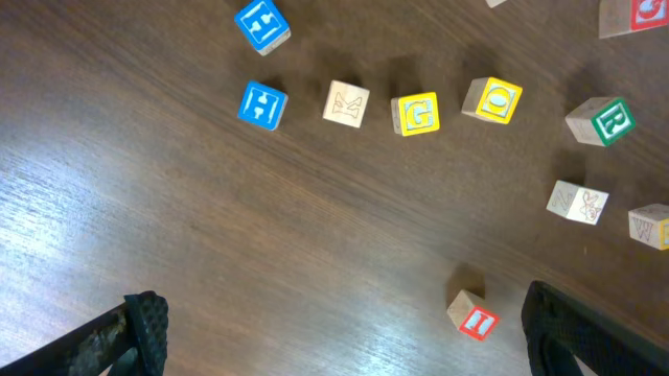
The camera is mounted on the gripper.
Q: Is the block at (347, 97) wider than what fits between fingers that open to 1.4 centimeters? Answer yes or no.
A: Yes.
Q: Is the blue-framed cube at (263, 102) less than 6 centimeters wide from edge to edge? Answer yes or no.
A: Yes.
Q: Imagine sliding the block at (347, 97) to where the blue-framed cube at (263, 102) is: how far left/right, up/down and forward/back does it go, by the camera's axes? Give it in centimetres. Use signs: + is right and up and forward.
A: (-6.5, -0.4, -0.1)
